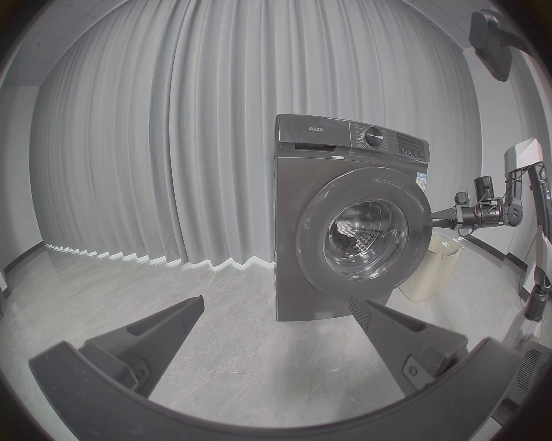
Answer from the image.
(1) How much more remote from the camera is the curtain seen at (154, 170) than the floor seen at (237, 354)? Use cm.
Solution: 32.5 cm
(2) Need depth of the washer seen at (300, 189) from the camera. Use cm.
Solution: 45.0 cm
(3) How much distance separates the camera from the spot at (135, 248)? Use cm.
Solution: 101.3 cm
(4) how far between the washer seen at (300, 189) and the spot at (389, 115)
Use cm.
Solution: 108.2 cm
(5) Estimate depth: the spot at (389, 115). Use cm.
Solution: 83.1 cm
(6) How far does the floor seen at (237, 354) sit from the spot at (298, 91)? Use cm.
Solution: 138.0 cm
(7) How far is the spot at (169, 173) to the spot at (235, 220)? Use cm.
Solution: 52.6 cm
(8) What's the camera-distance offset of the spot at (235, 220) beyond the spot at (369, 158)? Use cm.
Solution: 57.8 cm
